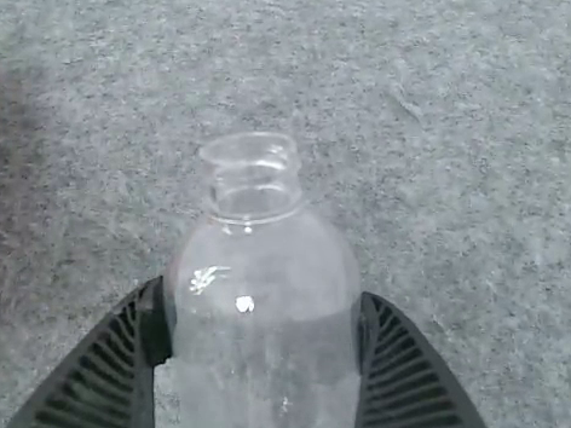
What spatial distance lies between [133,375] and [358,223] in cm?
16.4

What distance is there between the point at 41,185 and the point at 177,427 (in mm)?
134

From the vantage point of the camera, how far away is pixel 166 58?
12.02 inches

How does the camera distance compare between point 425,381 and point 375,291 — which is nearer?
point 425,381

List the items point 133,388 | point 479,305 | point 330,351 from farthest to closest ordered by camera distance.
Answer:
point 479,305, point 330,351, point 133,388

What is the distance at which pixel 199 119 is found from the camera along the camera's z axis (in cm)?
28.3

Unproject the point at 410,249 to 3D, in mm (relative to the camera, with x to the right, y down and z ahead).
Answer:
(56, 16, 244)

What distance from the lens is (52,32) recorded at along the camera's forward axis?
31.7 cm

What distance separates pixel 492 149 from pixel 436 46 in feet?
0.24

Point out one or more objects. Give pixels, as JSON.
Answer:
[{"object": "clear bottle", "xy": [257, 281]}]

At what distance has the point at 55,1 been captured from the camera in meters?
0.33

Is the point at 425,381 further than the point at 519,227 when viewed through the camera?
No

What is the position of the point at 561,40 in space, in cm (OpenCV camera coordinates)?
(15.6, -9.8, 31.2)

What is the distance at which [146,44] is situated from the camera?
31.1cm

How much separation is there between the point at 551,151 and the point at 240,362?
0.21 metres

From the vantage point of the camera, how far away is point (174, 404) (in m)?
0.21

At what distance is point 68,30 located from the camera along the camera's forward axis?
0.32 meters

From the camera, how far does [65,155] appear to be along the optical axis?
0.27m
